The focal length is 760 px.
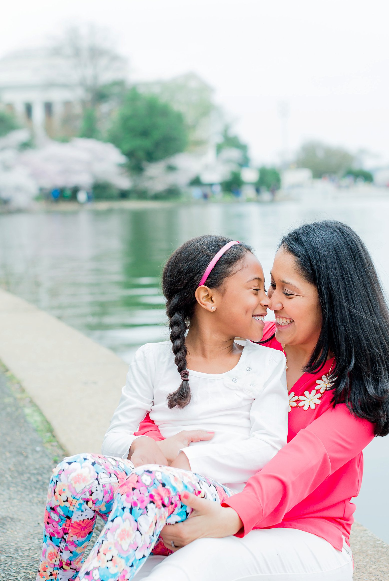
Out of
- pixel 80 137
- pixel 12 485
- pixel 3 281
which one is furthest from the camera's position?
pixel 80 137

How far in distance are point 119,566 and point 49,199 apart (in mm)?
44434

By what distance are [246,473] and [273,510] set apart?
8.6 inches

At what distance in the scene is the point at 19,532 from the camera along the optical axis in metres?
2.93

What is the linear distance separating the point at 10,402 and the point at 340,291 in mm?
2939

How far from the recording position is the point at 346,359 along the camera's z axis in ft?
7.34

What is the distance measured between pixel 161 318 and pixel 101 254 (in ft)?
25.0

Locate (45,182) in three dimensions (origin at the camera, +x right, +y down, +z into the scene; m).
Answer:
(-8.44, -6.13, 43.69)

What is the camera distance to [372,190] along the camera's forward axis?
247 ft

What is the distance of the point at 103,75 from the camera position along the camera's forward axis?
201 feet

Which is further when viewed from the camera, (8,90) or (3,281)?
(8,90)

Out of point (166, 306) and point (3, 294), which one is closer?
point (166, 306)

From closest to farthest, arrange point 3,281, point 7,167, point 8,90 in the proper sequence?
point 3,281 → point 7,167 → point 8,90

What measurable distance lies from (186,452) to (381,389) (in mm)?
586

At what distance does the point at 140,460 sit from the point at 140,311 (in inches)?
241

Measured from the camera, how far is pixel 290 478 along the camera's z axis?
2.00 m

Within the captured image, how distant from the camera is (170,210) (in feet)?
128

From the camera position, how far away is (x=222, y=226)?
75.2 ft

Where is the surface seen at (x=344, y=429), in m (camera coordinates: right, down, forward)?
(0.42, 0.39, 2.14)

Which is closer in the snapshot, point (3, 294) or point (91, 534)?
point (91, 534)

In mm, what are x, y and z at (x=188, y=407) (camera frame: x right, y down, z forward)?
(-19, 358, 2351)

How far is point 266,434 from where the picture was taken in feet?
7.30

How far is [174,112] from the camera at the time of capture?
47957 mm
